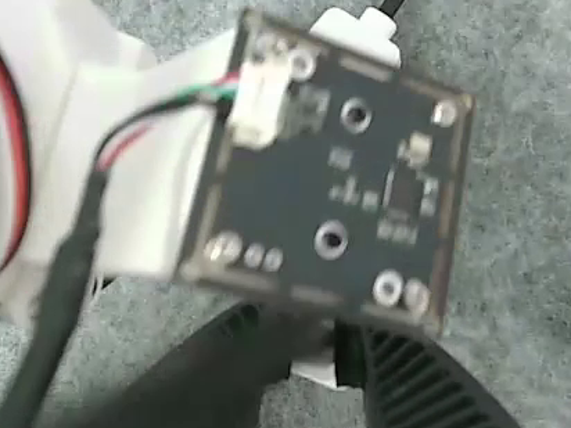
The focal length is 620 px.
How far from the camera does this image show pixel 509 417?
8.9 cm

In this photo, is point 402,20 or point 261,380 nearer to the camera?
point 261,380

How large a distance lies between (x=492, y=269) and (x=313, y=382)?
68 millimetres

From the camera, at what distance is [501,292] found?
194 millimetres

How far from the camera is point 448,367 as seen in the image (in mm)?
102

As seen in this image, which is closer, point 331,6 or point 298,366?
point 298,366

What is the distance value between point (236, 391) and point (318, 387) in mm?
106

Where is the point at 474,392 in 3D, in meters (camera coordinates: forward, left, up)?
(0.095, -0.029, -0.028)

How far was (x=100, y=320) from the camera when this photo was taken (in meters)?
0.219

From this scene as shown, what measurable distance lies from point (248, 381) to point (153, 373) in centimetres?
1.5

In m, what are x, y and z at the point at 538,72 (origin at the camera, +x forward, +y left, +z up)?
(0.198, -0.083, 0.047)

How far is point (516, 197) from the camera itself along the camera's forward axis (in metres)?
0.195

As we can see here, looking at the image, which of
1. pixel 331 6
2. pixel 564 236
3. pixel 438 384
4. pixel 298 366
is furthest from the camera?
pixel 331 6

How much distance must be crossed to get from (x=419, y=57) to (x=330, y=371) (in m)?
0.121

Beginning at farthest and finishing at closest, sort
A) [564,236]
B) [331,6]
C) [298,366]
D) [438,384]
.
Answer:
[331,6]
[564,236]
[298,366]
[438,384]

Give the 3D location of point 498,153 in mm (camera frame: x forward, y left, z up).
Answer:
(198, -69, 20)

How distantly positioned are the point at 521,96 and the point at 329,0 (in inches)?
2.89

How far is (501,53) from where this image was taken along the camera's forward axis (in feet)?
0.659

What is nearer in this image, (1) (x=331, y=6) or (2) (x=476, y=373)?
(2) (x=476, y=373)

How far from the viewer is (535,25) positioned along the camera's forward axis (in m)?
0.199

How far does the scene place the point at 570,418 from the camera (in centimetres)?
18.6

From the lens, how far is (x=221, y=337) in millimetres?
114

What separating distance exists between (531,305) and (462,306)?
0.022m
